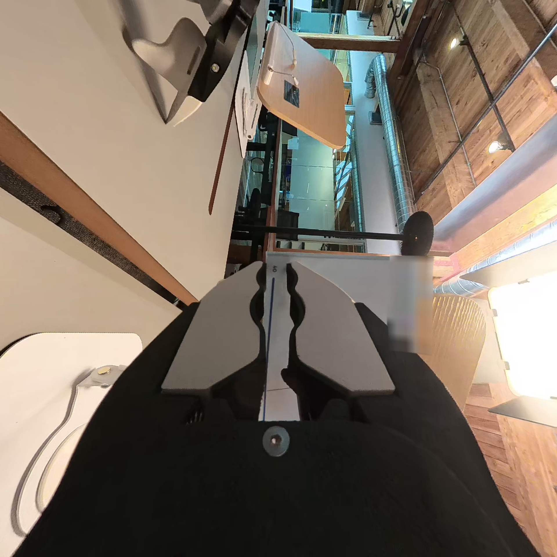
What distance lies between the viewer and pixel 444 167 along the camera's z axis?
11.424ft

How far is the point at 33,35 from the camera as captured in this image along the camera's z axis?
120 millimetres

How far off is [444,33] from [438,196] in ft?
9.46

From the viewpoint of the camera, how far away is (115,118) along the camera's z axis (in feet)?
0.59

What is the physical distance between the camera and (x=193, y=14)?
29.5 cm

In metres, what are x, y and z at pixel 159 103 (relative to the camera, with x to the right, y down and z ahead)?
(-0.121, -0.179, 0.239)

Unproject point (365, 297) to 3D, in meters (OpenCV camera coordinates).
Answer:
(0.061, 0.013, 0.165)

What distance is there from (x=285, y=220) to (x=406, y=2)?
16.531 ft

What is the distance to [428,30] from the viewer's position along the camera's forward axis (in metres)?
4.29

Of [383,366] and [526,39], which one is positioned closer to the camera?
[383,366]

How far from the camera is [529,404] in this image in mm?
381

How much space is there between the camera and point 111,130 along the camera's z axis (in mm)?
177

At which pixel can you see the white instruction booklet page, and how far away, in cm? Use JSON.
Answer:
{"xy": [365, 280], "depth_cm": 16.3}

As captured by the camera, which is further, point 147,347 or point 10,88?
point 10,88

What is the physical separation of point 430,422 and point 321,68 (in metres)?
0.83

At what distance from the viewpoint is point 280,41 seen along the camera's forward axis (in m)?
0.56

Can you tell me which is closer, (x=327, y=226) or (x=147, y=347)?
(x=147, y=347)

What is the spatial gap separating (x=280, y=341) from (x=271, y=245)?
203.4 cm
